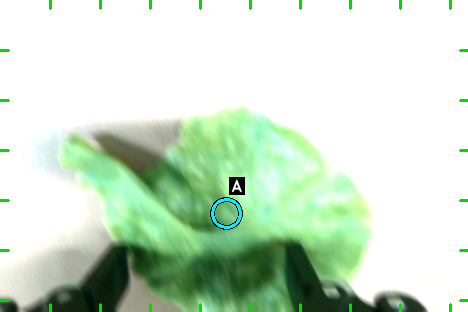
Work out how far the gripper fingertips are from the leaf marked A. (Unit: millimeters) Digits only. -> 31
